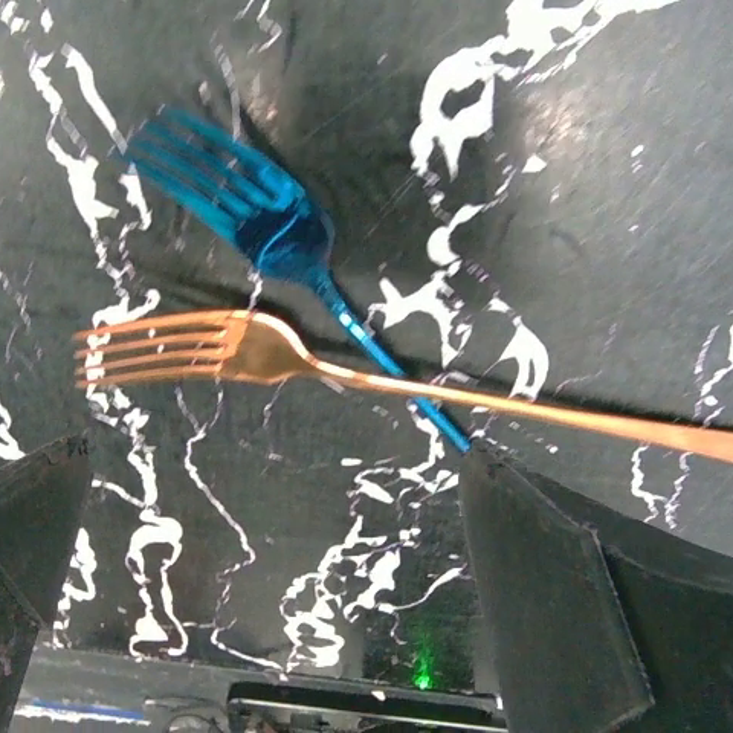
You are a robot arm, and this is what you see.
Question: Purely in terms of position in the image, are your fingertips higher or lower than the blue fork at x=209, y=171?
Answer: The fingertips are lower in the image.

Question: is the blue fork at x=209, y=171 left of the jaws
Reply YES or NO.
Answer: YES

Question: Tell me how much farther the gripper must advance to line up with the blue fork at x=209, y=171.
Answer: Looks like 5.7 cm.

